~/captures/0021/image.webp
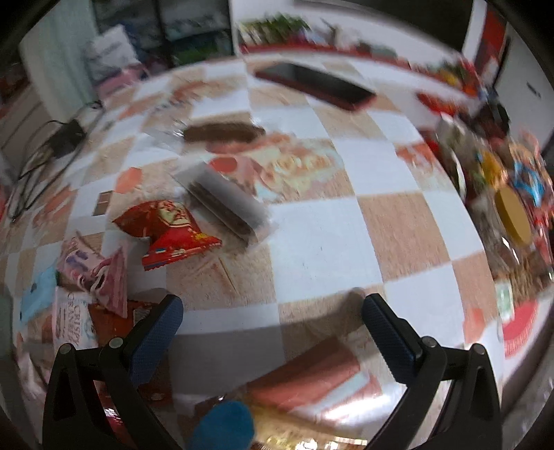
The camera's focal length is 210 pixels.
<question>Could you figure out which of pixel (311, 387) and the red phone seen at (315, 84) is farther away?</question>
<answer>red phone seen at (315, 84)</answer>
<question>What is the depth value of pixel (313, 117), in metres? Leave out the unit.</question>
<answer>0.214</answer>
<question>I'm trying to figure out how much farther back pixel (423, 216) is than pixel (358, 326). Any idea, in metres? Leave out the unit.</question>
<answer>0.038</answer>
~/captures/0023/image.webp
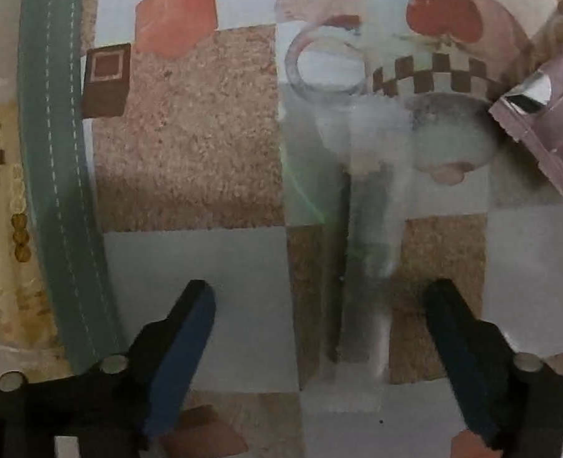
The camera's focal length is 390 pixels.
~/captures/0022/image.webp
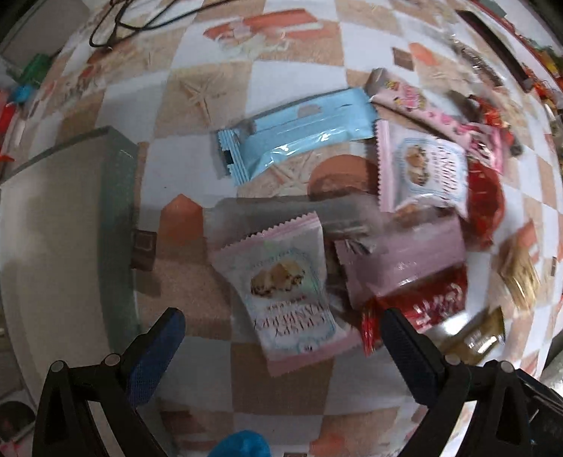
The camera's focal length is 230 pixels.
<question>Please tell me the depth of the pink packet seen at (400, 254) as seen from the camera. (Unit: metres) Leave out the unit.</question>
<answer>0.128</answer>
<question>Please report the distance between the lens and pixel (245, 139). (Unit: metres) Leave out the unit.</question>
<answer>0.132</answer>
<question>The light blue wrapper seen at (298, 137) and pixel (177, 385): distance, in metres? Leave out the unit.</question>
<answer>0.200</answer>
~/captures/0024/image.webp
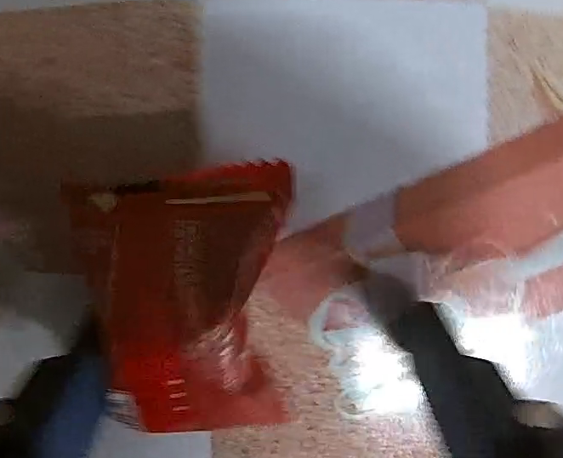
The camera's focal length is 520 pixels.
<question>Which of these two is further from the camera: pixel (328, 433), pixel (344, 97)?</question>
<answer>pixel (328, 433)</answer>
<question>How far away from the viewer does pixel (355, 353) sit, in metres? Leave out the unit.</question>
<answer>0.137</answer>
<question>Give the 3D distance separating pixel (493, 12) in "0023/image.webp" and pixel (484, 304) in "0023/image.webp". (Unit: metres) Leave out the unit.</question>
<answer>0.101</answer>
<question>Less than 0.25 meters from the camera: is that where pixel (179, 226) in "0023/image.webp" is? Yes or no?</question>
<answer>Yes.</answer>
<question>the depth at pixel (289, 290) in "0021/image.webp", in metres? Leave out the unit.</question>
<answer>0.133</answer>
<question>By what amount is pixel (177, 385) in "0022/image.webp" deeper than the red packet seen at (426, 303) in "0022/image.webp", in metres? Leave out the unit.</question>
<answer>0.022</answer>
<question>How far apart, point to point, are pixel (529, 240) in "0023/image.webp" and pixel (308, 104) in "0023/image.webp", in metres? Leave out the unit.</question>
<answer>0.088</answer>
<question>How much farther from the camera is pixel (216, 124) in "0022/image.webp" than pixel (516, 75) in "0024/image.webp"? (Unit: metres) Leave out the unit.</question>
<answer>0.022</answer>
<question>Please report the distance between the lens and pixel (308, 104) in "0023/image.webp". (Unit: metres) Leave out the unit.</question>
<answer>0.112</answer>
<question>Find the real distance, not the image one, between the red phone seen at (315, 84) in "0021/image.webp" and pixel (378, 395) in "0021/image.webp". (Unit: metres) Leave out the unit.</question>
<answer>0.347</answer>
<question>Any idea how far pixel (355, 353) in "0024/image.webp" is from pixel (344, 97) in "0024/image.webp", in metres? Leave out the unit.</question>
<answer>0.066</answer>
